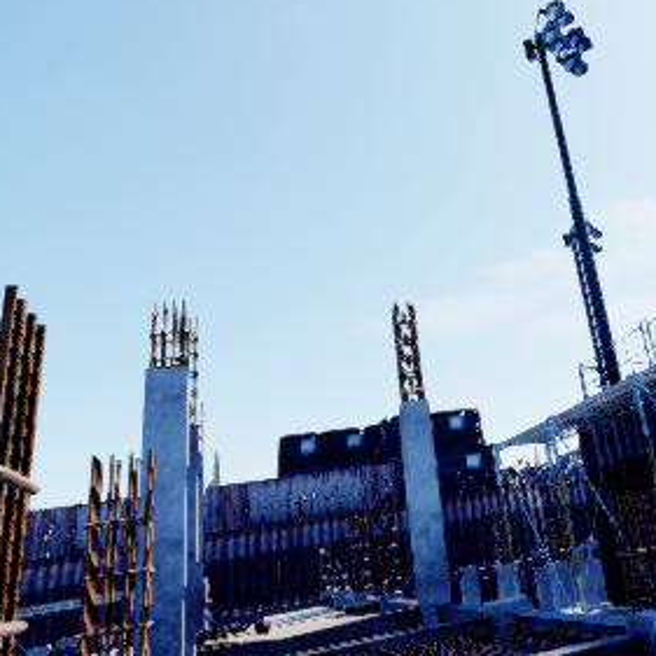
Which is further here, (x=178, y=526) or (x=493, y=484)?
(x=493, y=484)

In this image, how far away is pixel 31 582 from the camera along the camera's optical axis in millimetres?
39908

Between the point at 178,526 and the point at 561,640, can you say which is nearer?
the point at 561,640

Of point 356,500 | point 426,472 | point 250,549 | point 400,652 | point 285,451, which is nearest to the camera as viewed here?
point 400,652

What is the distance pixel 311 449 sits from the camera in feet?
163

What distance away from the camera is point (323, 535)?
41297 mm

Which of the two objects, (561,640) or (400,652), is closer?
(561,640)

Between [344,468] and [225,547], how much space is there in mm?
7347

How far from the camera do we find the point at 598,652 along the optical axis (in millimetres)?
7540

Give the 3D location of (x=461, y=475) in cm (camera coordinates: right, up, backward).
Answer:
(808, -817, -4512)

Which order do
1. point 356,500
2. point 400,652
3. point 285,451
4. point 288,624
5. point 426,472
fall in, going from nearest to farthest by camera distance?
point 400,652 → point 426,472 → point 288,624 → point 356,500 → point 285,451

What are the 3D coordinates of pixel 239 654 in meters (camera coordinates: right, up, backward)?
(-1.39, -6.02, -16.74)

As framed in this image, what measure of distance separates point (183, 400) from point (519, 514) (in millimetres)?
33605

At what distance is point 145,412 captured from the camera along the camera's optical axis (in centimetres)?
1250

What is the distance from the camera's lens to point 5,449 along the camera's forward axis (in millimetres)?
2661

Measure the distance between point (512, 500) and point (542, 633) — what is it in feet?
110

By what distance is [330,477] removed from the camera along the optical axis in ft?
146

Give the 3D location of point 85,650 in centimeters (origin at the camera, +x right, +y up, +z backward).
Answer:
(-178, -243, -720)

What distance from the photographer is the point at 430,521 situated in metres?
17.4

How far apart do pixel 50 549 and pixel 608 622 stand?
37.8 m

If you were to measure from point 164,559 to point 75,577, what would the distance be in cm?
3016

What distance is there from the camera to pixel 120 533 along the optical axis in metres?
43.0

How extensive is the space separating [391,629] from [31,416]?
15384mm
